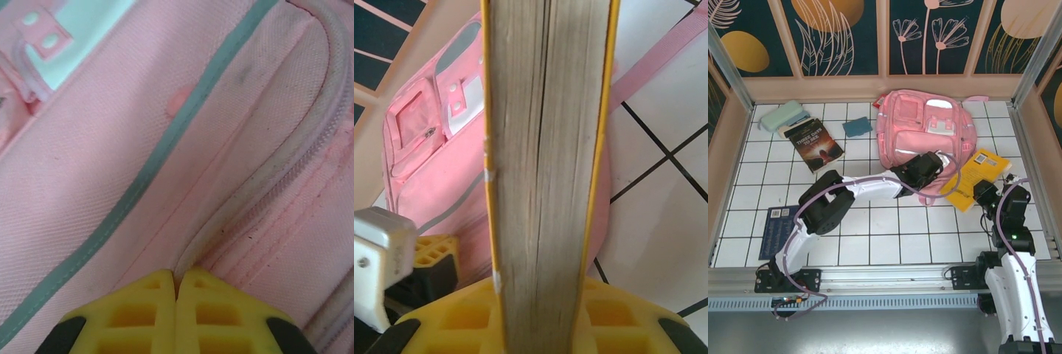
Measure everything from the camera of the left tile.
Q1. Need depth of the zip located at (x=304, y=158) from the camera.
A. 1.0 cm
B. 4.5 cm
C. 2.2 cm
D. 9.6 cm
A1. D

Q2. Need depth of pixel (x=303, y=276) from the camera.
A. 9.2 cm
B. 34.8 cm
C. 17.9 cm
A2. A

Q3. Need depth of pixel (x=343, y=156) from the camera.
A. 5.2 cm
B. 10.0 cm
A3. B

